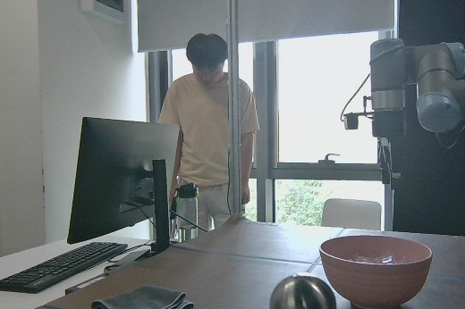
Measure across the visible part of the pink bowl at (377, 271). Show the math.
Real span: about 16.6 cm
Opposite edges: (324, 269), (426, 275)
Span in pixels = sqrt((426 - 324)^2 + (275 - 269)^2) = 102 px
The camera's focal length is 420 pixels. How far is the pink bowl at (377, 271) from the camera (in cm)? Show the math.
Distance from the camera = focal length * real span / span in pixels = 420 * 16.6 / 102 = 68.4 cm
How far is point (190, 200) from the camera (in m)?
1.492
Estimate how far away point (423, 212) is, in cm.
227.2
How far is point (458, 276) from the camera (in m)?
0.883
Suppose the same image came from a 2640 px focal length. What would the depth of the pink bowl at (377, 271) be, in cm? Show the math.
Distance from the camera = focal length * real span / span in pixels = 2640 * 16.6 / 102 = 429.6 cm
